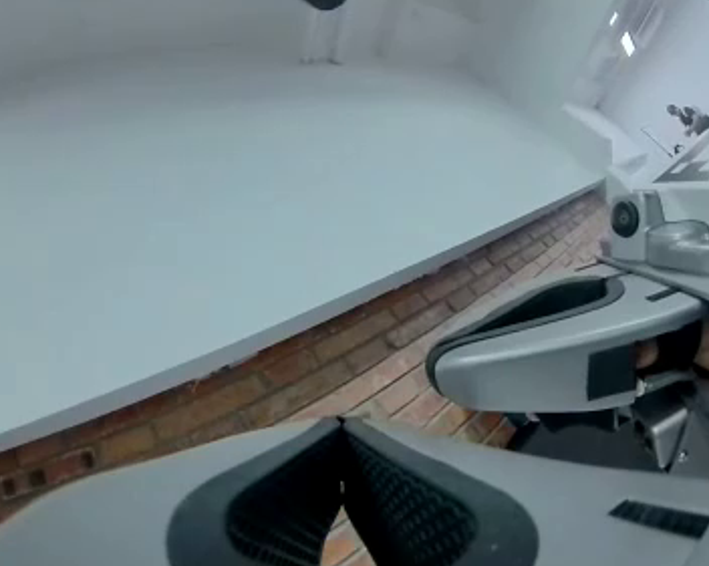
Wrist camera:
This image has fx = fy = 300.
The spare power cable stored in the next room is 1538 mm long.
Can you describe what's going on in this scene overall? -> A robot gripper with dark, textured finger pads is in the foreground, with another similar gripper-like device to the right. Beyond them is a broad, plain pale surface with brickwork along its edge. The view is tilted, and there are bright lights toward the upper right.
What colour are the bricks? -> Reddish brown and tan
Along the viewing direction, how far away is pixel 152,202? -> That's 24.1 inches.
Of pixel 244,79 and the point seen at 137,216, is the latter farther from the camera? -> Nope
So which is further, pixel 395,53 or pixel 174,35? -> Pixel 395,53 sits farther back.
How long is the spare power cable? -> 1538 mm
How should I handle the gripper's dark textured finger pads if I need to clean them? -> Wipe gently, with the gripper powered off.
